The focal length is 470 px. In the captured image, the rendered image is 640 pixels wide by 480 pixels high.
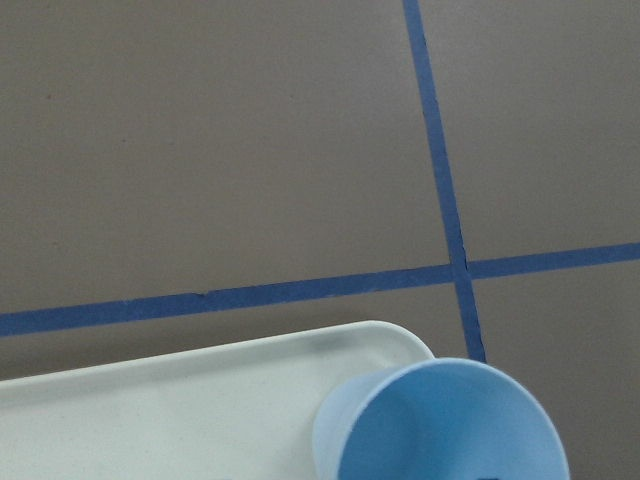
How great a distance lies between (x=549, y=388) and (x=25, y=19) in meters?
0.324

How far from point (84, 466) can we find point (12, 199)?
121mm

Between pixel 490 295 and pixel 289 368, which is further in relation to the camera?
pixel 490 295

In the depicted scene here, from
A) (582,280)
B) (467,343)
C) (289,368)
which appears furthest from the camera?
(582,280)

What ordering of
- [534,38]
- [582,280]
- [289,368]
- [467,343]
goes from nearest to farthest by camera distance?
[289,368] < [467,343] < [582,280] < [534,38]

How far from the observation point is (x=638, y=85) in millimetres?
298

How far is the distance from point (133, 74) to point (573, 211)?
25.1 cm

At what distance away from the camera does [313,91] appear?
25.0cm

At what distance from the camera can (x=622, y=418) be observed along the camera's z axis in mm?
246

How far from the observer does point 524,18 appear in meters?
0.290

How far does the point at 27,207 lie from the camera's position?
210 mm

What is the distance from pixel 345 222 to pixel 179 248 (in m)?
0.083

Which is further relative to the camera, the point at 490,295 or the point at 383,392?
the point at 490,295

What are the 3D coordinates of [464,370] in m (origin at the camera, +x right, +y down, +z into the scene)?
(0.055, 0.049, 0.179)

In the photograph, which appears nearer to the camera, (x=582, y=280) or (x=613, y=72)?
(x=582, y=280)

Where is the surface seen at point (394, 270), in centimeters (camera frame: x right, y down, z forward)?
(3.8, 1.4, 23.8)

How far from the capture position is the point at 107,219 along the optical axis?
0.216 m

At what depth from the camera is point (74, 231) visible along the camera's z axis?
212 mm

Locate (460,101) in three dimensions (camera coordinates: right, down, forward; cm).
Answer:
(8.1, -8.1, 26.8)

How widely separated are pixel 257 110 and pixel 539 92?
0.171 metres

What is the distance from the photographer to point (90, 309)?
20.6 centimetres

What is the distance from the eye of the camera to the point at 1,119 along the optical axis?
0.706 feet

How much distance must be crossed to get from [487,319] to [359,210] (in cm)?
8.8
